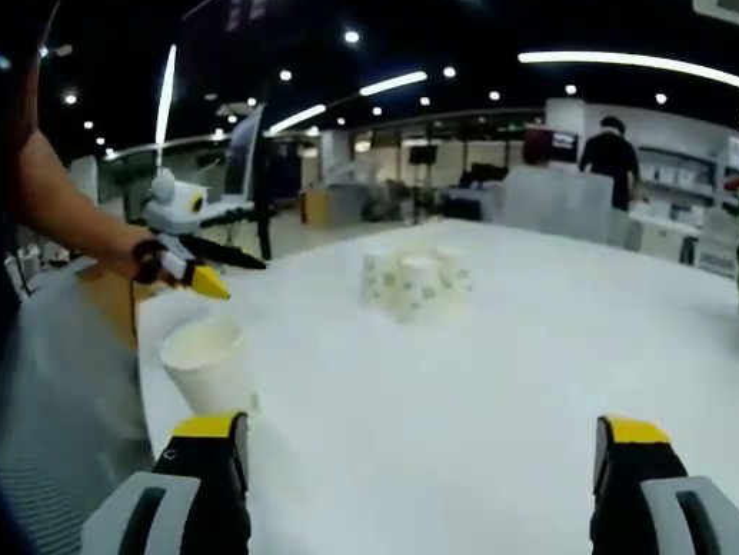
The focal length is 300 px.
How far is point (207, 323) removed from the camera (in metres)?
0.227

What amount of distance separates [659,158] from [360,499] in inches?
208.54

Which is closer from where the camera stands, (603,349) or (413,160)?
(603,349)

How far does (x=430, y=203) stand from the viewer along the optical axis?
5560 millimetres

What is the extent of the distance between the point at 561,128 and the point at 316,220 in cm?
470.0

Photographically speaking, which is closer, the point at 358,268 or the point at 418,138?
the point at 358,268

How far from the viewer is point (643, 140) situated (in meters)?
2.834

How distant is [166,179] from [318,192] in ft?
17.617

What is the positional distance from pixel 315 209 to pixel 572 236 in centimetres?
506.3

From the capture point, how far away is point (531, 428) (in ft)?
0.669

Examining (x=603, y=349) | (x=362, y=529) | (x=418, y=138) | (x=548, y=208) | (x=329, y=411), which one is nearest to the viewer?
(x=362, y=529)

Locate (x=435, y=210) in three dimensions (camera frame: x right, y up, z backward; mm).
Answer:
(1179, 1221, -5358)

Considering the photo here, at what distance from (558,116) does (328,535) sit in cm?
569.7

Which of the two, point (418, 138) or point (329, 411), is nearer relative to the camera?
point (329, 411)

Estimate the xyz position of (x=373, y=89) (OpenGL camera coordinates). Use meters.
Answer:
(-0.042, 3.109, -4.348)

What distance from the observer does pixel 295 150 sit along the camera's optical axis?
5.466 meters

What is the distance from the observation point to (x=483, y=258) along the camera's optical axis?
2.263 ft

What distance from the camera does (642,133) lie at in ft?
9.246

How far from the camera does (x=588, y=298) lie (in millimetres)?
436

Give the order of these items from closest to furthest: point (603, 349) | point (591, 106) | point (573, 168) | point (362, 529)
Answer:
point (362, 529)
point (603, 349)
point (573, 168)
point (591, 106)

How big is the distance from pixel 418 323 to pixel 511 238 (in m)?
0.680

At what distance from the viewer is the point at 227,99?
4.260 metres

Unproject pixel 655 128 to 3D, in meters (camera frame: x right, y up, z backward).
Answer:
(4.174, 2.383, -2.598)
